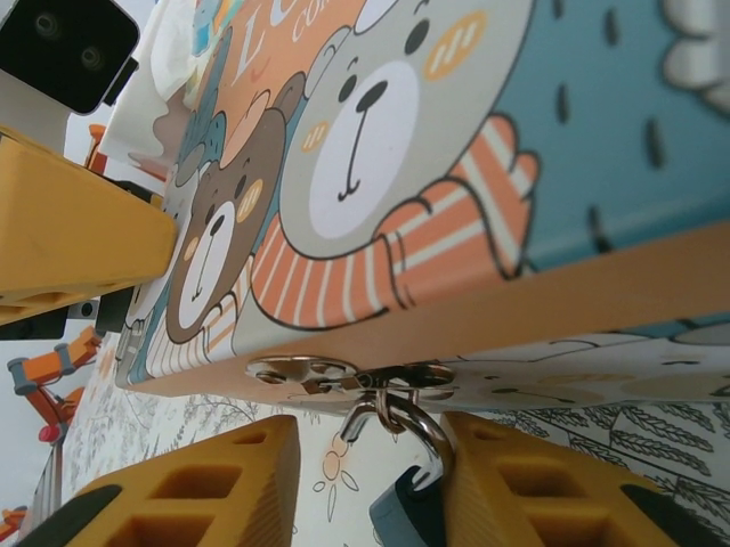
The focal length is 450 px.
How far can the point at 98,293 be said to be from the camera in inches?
4.49

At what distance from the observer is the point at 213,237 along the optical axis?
9.0 cm

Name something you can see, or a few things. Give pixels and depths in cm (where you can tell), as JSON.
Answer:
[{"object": "padlock", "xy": [402, 515]}, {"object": "small metal hasp", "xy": [306, 373], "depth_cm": 6.8}]

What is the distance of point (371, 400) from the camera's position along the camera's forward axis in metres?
0.09

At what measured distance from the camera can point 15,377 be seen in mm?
623

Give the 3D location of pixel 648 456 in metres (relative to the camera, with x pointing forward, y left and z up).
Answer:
(0.082, -0.052, -0.034)

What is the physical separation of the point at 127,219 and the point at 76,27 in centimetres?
9.8

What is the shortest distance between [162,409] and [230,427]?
0.12 m

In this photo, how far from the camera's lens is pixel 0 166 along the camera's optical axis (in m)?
0.10

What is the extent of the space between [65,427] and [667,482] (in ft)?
2.61

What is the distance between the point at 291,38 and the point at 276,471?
0.277ft

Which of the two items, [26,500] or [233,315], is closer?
[233,315]

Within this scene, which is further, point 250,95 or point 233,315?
point 250,95

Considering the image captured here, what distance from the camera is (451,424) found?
8.4cm

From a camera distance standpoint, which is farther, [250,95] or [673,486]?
[250,95]

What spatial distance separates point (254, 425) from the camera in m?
0.09

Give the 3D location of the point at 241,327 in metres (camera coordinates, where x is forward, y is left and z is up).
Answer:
(0.066, 0.018, -0.008)

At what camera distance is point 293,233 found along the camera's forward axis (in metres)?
0.06
